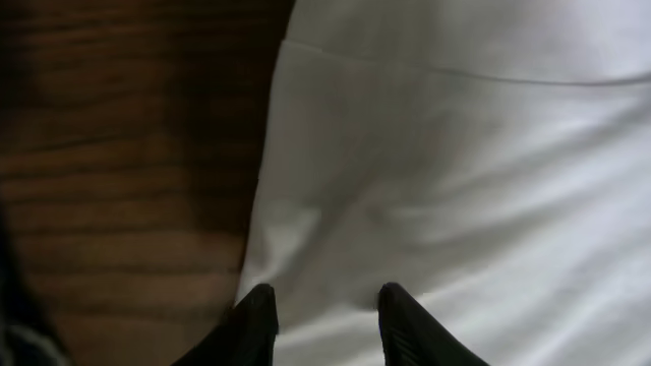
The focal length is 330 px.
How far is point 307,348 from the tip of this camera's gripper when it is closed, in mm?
38

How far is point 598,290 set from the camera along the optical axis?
0.392 feet

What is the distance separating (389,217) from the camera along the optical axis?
11.0cm

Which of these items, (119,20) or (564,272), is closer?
(119,20)

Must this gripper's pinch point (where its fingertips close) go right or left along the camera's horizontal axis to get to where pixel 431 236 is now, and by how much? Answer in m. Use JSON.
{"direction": "right", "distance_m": 0.036}

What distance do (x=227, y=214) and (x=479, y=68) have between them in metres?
0.09

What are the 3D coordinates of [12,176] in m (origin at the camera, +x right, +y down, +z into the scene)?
(-0.103, -0.002, 0.107)

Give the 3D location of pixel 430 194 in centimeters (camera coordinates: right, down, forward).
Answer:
(3.4, 0.4, 10.9)

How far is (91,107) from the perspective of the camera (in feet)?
0.34

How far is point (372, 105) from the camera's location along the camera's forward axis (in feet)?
0.34

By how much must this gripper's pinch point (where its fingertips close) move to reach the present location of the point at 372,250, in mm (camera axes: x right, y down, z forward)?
(16, -11, 17)

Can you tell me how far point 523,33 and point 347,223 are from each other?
79mm

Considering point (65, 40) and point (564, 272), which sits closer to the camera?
point (65, 40)

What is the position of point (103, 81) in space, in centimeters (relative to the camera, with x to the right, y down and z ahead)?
(-6.9, -3.1, 10.0)

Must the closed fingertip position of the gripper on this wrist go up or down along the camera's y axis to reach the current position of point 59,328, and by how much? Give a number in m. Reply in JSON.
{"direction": "down", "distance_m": 0.020}

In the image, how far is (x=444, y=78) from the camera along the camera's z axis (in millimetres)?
102

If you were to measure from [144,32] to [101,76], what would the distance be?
2.0 centimetres

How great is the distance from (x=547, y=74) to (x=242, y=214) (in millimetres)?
107

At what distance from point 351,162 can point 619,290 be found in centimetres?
11.0

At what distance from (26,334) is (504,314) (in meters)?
0.17

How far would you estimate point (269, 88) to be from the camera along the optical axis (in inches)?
4.02

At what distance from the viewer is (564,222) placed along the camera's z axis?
11.3 cm

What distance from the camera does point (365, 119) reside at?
10.4cm

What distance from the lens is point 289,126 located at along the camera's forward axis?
0.10m
